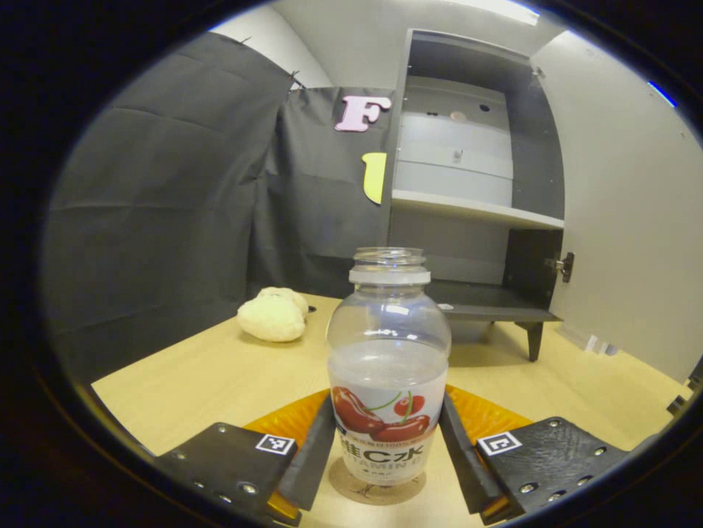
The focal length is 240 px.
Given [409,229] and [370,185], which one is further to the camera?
[370,185]

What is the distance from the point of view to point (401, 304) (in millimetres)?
101

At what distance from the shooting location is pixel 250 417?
0.825ft

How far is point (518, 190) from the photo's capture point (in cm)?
56.8

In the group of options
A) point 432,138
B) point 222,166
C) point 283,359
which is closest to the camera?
point 283,359

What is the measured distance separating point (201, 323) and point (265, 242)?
0.569m

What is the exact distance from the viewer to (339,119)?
1117mm

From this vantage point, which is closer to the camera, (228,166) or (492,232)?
(492,232)

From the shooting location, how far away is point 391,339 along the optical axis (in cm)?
9.6

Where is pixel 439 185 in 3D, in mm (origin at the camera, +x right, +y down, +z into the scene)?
(270, -288, 669)

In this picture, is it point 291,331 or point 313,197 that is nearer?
point 291,331

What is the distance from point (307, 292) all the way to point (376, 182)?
73.0cm

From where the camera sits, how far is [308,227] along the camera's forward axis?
3.793 ft

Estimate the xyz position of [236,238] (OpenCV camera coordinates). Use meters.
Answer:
(-0.611, -0.149, 1.124)

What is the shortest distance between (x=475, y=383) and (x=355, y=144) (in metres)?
1.264

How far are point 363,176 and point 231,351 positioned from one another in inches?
40.79

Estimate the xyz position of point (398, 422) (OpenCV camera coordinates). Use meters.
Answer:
(0.018, 0.086, 0.086)

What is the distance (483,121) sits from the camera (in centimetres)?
59.8

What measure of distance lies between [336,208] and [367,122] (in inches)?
24.67

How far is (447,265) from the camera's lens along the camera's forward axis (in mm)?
706

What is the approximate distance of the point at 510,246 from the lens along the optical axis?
61.5 cm

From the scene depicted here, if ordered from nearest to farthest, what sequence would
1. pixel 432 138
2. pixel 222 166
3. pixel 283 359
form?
pixel 283 359
pixel 432 138
pixel 222 166

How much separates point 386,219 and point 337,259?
0.744 m
